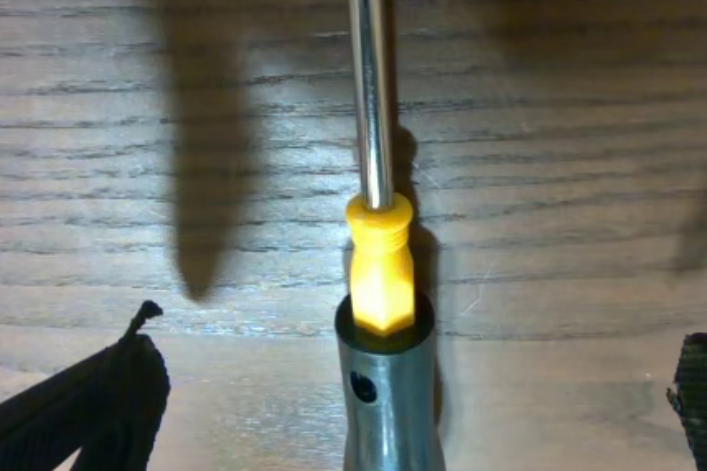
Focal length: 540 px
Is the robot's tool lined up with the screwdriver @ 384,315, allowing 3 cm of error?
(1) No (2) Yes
(2) Yes
